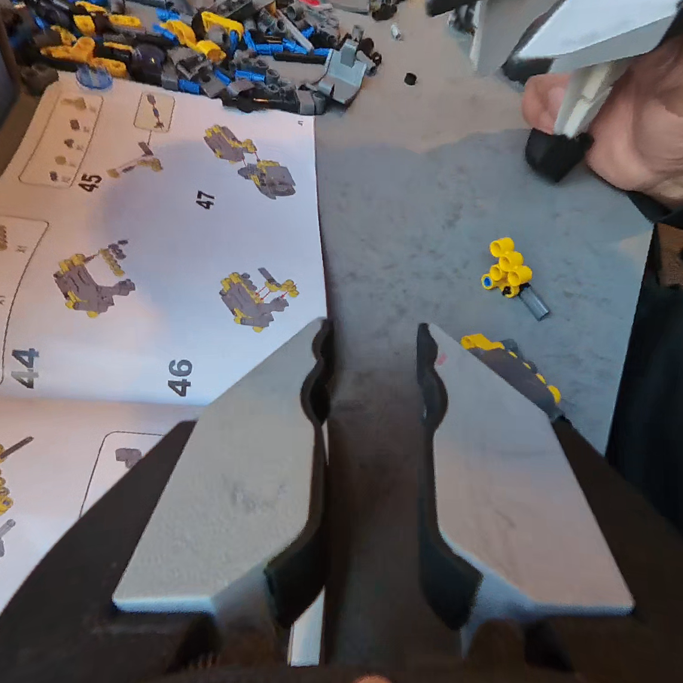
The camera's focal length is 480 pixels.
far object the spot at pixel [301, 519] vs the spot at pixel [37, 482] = The spot at pixel [37, 482]
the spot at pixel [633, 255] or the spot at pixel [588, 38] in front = The spot at pixel [588, 38]
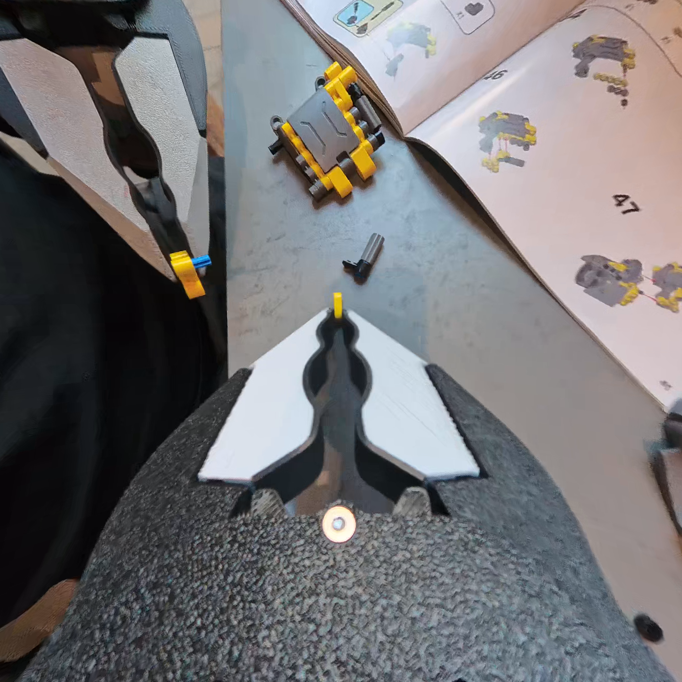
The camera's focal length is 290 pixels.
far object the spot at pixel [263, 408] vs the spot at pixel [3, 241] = The spot at pixel [3, 241]
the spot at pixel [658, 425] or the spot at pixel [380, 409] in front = The spot at pixel [380, 409]
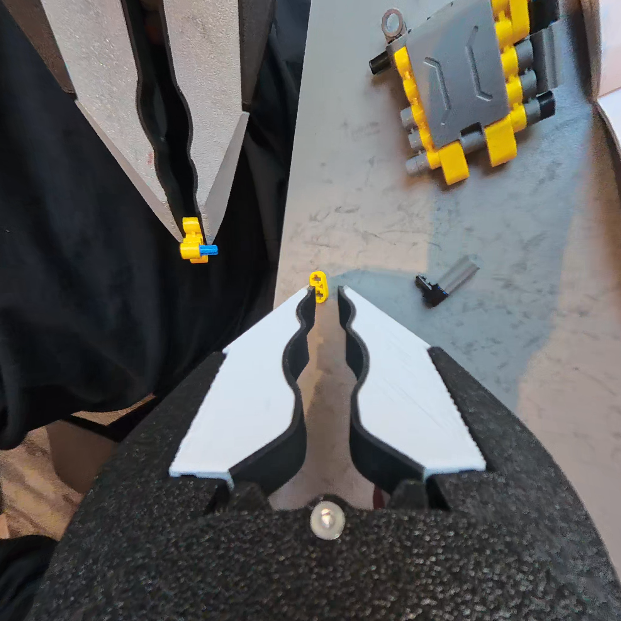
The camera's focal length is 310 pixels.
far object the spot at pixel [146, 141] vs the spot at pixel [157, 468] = The spot at pixel [146, 141]
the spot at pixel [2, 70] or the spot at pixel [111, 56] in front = The spot at pixel [111, 56]
